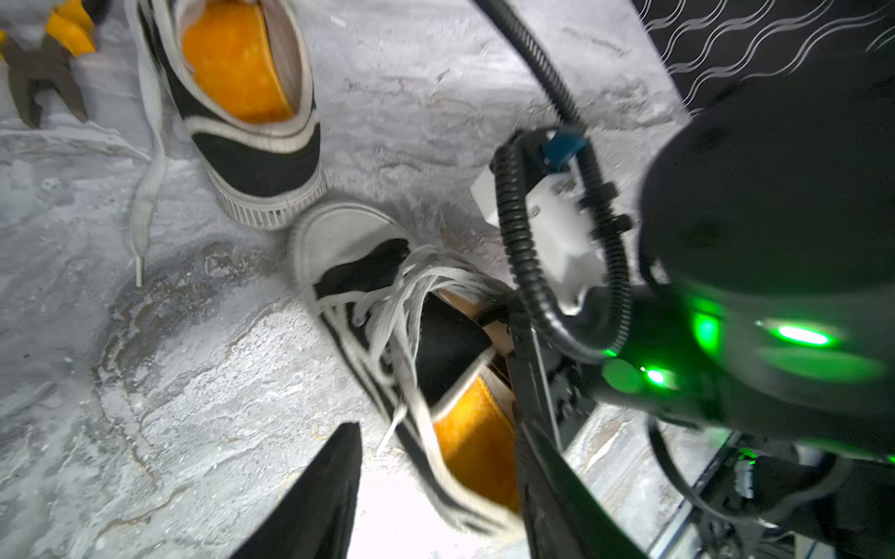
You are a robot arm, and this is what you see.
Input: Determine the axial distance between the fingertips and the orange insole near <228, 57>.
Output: approx. 182 millimeters
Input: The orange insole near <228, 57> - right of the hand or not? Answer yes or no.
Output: no
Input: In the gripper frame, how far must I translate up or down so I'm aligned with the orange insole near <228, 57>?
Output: up by 110 millimeters
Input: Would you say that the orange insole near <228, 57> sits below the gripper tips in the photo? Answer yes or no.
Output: no
